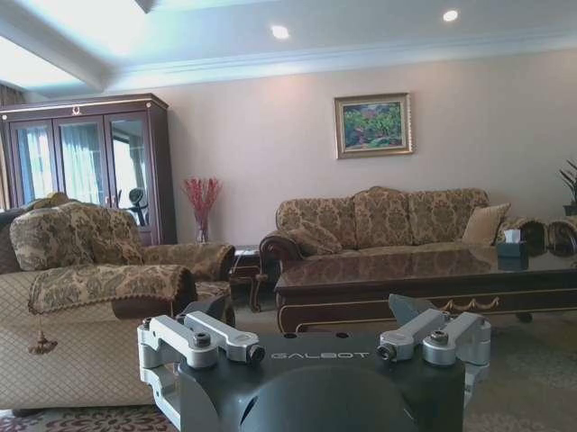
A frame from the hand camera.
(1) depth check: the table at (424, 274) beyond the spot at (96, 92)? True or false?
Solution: False
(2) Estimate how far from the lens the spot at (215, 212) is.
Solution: ~3.72 m
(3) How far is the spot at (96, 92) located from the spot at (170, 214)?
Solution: ~1.53 m
